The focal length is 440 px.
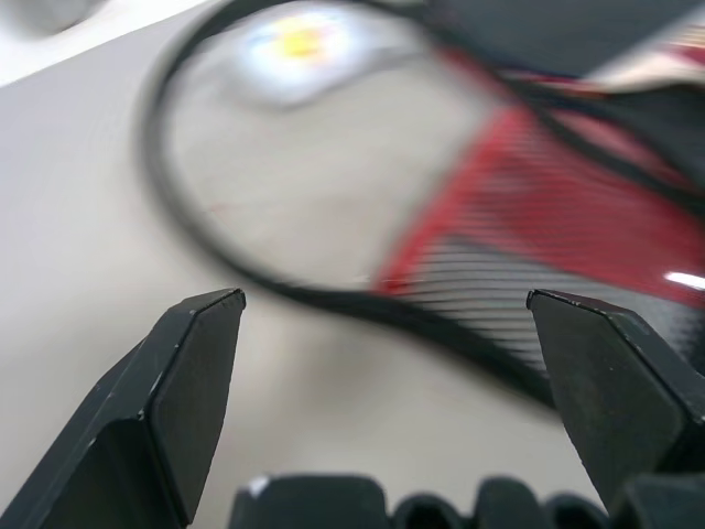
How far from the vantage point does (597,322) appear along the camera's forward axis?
0.256 ft

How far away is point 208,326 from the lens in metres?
0.079

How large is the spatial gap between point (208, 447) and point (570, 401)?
0.070 m

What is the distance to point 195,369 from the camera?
0.072 meters

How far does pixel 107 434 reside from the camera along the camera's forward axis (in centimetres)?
5.7

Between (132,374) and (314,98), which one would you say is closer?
(132,374)

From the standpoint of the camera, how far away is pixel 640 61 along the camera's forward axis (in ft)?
0.720

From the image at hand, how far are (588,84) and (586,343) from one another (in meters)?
0.190

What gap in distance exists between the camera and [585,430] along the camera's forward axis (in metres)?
0.080

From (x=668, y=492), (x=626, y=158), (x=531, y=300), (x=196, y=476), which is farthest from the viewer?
(x=626, y=158)

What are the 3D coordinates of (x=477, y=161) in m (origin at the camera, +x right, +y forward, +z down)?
(0.061, 0.209, -0.051)

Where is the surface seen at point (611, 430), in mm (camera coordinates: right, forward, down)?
(44, 73, 28)

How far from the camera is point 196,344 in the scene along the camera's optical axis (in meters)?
0.073

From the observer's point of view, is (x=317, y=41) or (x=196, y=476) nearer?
(x=196, y=476)

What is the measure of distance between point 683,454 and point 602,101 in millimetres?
200

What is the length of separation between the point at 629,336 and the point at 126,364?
0.264 feet

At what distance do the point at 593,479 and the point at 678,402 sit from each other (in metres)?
0.026

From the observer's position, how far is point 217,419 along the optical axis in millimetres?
83

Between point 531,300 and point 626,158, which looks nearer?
point 531,300

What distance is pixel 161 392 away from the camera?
2.43 inches

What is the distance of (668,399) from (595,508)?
0.020m

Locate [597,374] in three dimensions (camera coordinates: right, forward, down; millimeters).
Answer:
(44, 78, 19)

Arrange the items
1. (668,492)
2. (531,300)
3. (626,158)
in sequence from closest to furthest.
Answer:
(668,492) < (531,300) < (626,158)
